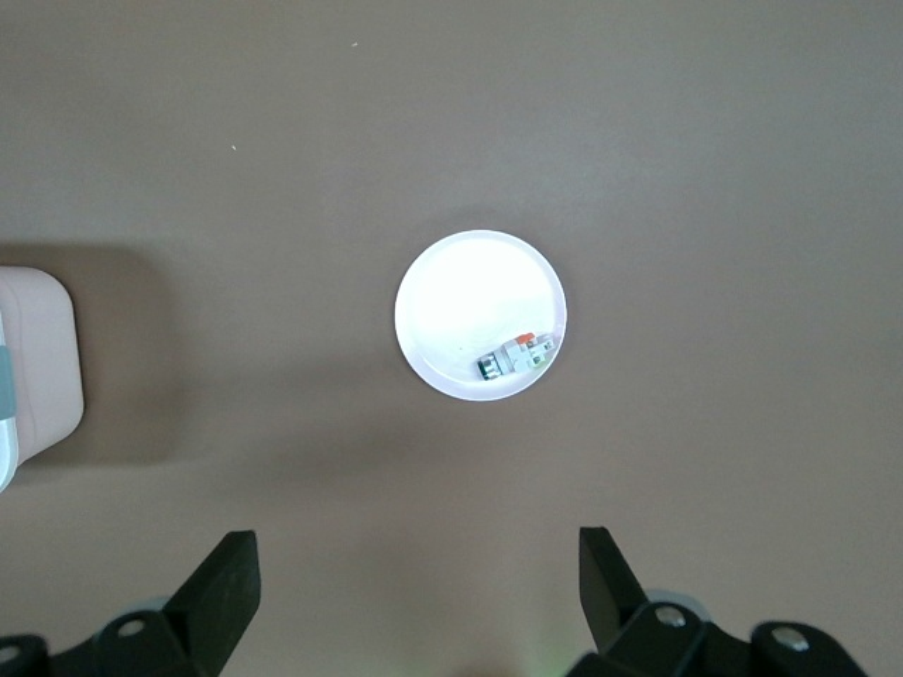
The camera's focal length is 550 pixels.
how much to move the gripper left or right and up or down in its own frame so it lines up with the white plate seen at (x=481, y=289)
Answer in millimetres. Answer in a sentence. The alignment correction needed for the white plate seen at (x=481, y=289) in the gripper's own frame is 44 mm to the right and 64 mm up.
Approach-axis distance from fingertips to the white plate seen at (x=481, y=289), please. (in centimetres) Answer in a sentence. In the pointing direction, the distance still to close between the jaws and the white plate seen at (x=481, y=289) is 44.2 cm.
